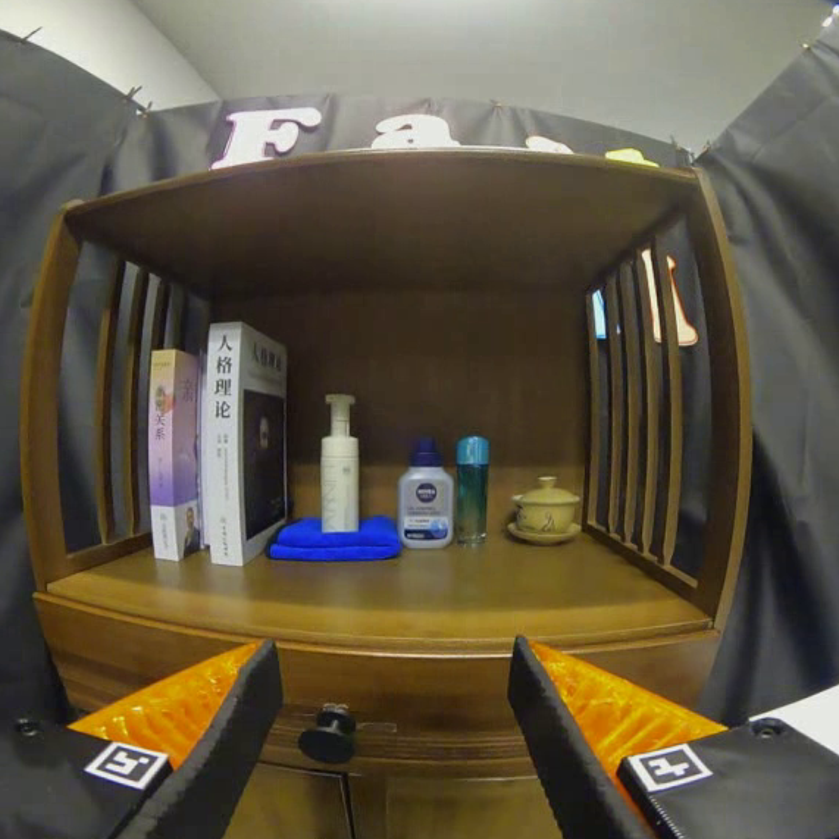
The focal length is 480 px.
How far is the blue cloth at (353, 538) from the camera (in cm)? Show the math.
True span ~ 13.0 cm
Edges: (275, 540), (400, 537)
Apparent span = sqrt((400 - 275)**2 + (540 - 537)**2) = 125 px
Distance = focal length * true span / apparent span = 480 * 13.0 / 125 = 49.9 cm
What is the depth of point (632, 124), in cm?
120.8
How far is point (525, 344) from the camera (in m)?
0.629
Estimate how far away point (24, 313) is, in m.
0.713
